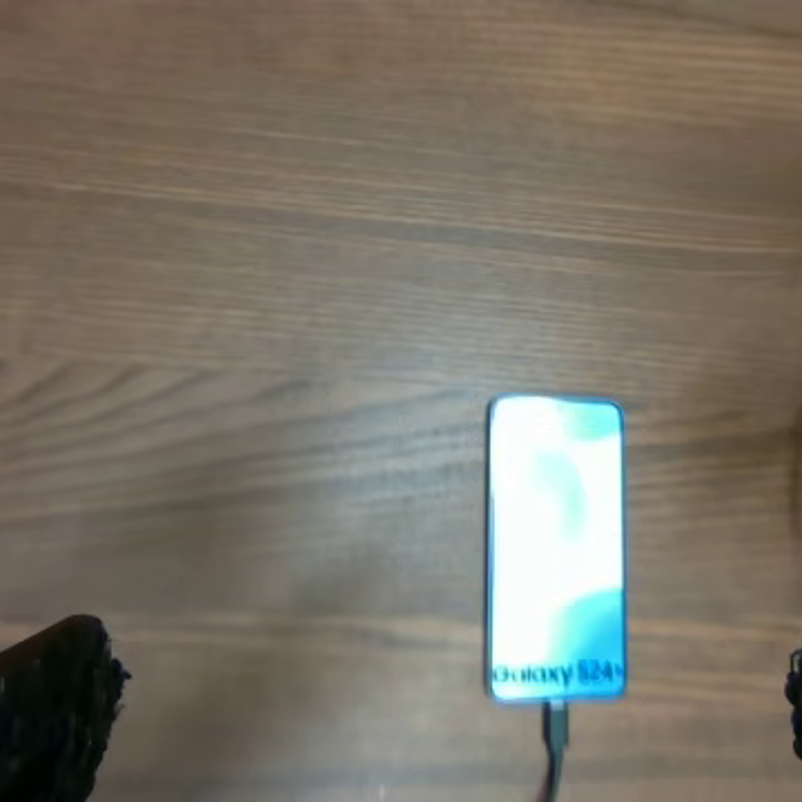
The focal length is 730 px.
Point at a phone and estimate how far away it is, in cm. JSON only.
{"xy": [553, 433], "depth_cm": 39.2}
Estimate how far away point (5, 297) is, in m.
0.352
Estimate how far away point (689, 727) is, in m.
0.393
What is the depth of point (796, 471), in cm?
43.1
